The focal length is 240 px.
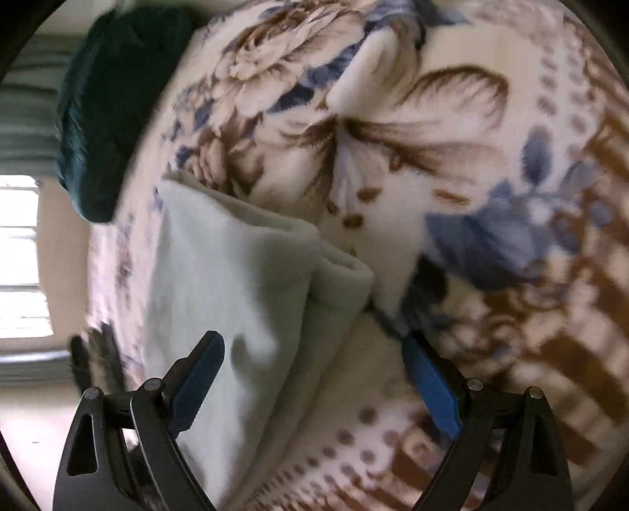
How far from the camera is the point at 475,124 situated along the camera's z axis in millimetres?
66

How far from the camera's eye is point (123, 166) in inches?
16.34

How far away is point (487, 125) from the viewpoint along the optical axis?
6.1 cm

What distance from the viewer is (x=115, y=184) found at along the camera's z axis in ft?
1.379

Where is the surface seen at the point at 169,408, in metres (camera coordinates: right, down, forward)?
(-0.047, 0.046, 0.056)

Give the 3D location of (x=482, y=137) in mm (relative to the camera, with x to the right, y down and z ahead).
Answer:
(63, -48, 64)

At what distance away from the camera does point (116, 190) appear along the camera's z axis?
1.376ft

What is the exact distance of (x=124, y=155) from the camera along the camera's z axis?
407 mm

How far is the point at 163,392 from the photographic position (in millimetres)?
60

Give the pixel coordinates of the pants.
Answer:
(244, 275)

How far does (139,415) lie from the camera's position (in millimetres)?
47
